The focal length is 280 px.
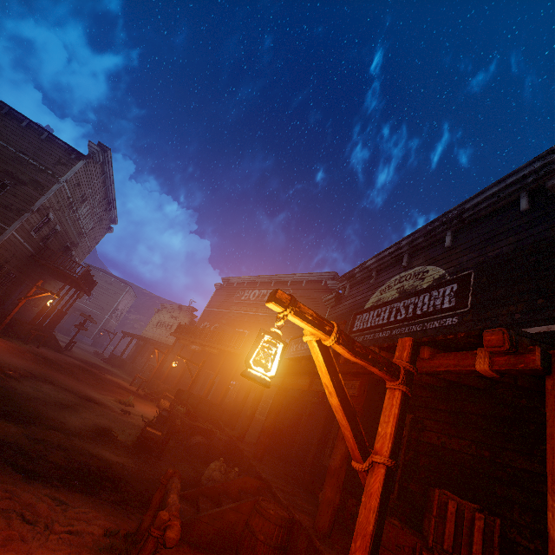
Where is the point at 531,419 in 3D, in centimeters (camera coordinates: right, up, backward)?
(367, -205, -402)

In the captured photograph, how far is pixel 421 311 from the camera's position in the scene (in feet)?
24.1

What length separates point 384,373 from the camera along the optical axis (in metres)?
2.53

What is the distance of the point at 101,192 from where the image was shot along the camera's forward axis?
74.5ft

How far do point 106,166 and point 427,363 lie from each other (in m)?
24.0

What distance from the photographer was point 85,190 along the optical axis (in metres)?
20.0

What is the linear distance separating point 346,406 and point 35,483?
4.99 meters

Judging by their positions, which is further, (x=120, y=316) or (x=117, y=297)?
(x=120, y=316)

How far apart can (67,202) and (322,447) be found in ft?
69.8

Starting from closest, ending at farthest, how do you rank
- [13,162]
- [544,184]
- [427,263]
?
[544,184] → [427,263] → [13,162]

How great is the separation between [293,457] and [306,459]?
478 mm

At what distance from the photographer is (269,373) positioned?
82.2 inches

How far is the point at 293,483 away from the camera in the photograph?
6.96 meters

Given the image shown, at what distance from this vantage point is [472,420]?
15.6 feet

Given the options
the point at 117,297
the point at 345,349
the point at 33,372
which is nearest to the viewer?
the point at 345,349

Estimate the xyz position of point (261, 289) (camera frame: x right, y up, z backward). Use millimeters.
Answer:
(-1496, -1092, -25875)

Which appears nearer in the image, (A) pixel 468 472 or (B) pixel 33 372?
(A) pixel 468 472

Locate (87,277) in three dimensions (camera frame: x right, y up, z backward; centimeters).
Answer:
(-1448, 3, -2111)

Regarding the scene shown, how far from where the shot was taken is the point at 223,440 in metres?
9.52

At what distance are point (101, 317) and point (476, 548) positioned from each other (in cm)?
5258

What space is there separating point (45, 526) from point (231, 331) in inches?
826

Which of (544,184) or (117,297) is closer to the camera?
(544,184)

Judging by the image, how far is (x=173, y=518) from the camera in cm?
296
